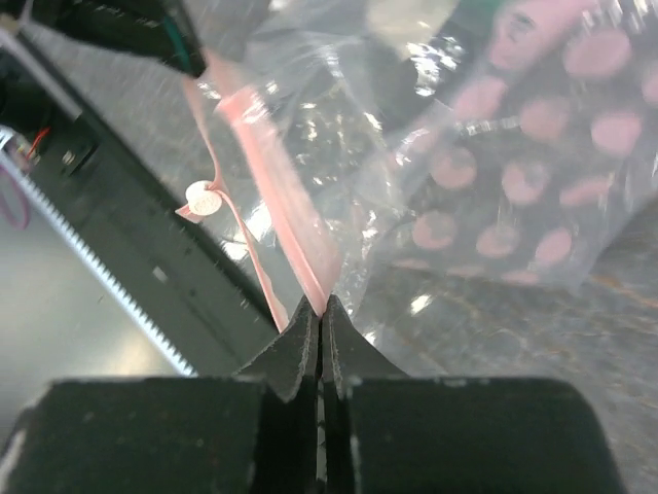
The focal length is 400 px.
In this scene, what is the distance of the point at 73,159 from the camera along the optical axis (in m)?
0.518

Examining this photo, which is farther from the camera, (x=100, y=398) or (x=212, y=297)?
(x=212, y=297)

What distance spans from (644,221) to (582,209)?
6.4 cm

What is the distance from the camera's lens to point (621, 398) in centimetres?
40.6

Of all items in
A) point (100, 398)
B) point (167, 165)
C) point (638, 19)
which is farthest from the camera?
point (167, 165)

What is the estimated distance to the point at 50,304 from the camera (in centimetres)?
53.0

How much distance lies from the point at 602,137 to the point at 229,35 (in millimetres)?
426

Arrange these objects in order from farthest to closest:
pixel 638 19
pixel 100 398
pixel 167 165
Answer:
1. pixel 167 165
2. pixel 638 19
3. pixel 100 398

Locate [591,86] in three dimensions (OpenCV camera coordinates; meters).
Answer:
(0.257, -0.157, 0.387)

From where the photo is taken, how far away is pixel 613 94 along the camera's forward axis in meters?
0.384

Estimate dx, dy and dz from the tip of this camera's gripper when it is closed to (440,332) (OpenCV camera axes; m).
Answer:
(0.126, 0.072, 0.290)

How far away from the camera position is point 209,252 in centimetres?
49.1

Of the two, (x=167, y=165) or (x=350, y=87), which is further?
(x=167, y=165)

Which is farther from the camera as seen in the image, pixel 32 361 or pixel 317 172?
pixel 32 361

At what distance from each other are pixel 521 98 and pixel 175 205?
1.337 ft

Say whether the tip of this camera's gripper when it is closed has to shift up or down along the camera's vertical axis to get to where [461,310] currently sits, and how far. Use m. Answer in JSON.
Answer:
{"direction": "down", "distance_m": 0.047}

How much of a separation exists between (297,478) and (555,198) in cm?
41.9

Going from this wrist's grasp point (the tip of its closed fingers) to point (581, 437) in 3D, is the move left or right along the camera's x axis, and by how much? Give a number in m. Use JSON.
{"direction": "right", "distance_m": 0.022}

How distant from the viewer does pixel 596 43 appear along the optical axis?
15.01 inches

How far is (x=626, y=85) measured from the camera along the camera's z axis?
0.382m

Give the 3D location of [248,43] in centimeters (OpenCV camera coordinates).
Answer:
(-9.4, -24.4, 47.8)

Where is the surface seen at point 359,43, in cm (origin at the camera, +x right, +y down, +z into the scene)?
(3.6, -23.0, 45.1)

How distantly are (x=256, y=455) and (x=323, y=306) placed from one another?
97 mm

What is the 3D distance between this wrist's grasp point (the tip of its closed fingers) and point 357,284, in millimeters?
307

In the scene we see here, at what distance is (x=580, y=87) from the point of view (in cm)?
38.8

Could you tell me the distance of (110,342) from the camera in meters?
0.514

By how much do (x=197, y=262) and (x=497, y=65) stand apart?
15.63 inches
